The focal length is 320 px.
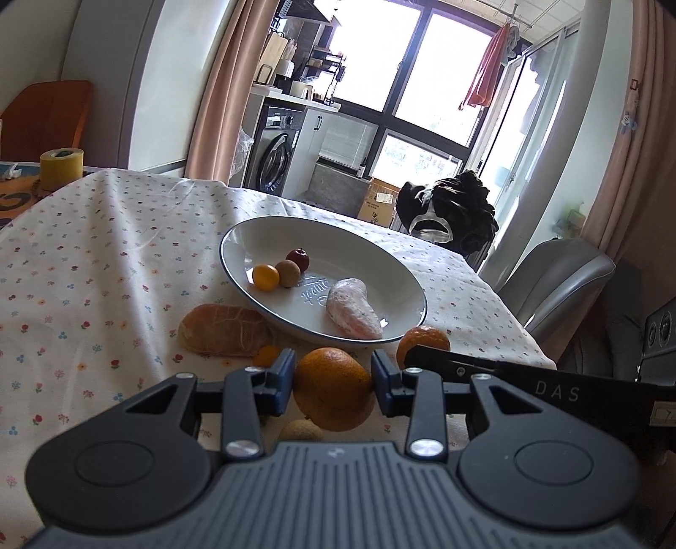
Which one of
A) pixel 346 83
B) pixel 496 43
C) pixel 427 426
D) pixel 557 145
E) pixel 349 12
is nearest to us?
pixel 427 426

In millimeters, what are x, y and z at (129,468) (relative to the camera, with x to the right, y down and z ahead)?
(-41, 38, 45)

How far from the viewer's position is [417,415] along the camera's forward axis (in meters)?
0.072

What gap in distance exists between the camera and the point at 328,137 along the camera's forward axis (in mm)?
2657

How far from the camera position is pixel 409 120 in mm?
2427

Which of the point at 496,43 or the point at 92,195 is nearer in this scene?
the point at 92,195

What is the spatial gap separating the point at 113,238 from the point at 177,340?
14.2 cm

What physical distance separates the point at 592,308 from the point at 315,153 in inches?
91.73

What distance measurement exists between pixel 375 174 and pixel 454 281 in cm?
249.0

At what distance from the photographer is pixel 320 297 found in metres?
0.302

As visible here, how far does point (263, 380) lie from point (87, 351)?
157mm

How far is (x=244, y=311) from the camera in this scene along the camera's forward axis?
226 mm

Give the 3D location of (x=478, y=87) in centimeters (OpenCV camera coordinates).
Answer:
(93.4, -126.0, 159.9)

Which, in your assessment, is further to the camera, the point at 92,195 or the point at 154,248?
the point at 92,195

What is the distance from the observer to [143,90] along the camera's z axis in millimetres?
659

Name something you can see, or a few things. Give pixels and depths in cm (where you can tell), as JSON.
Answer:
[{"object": "pale round fruit", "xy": [302, 430], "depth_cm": 16.5}, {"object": "tiny orange fruit", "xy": [266, 356]}]

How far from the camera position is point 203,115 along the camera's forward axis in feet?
3.193

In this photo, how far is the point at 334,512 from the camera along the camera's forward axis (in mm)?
43
